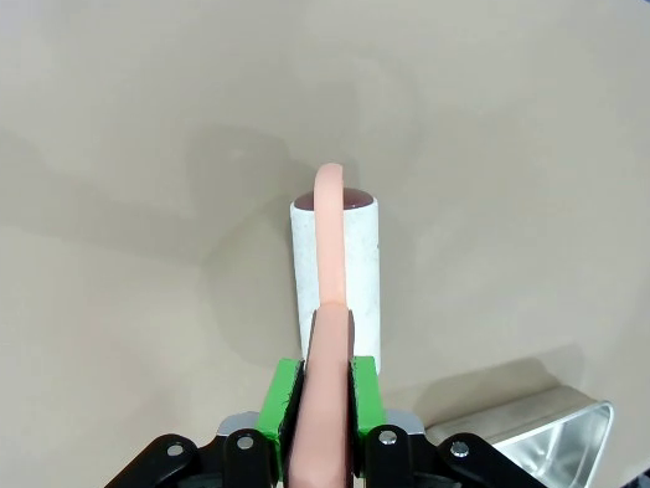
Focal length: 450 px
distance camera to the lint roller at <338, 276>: 18.7cm.
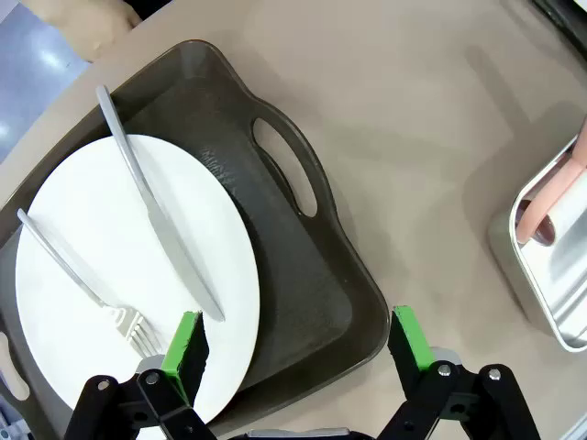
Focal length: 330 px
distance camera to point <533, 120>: 22.8cm.
